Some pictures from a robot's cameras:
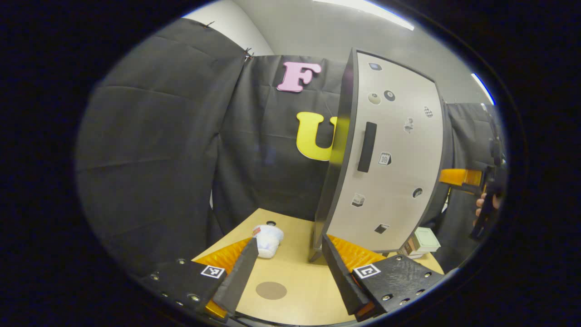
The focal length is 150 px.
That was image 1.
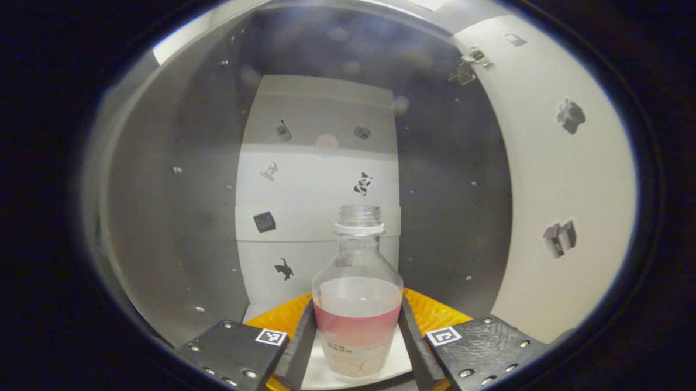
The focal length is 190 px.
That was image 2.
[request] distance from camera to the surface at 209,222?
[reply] 20 centimetres
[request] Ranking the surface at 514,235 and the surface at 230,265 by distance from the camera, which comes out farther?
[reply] the surface at 230,265
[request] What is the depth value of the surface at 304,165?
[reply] 39 centimetres
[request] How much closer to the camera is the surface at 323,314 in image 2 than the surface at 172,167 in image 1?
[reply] 52 centimetres
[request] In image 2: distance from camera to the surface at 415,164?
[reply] 38 centimetres
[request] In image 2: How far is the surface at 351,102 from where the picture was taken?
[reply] 43 centimetres
